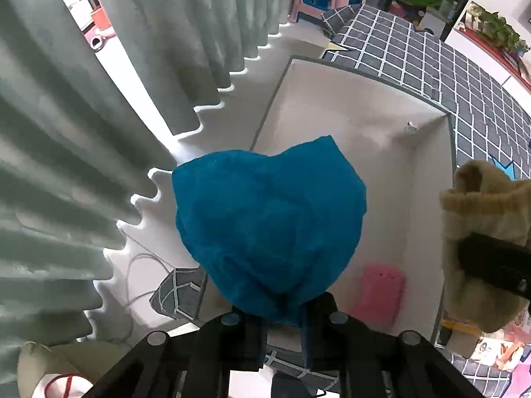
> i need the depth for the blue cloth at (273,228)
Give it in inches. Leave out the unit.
2.9
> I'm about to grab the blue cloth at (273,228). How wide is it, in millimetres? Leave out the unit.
64
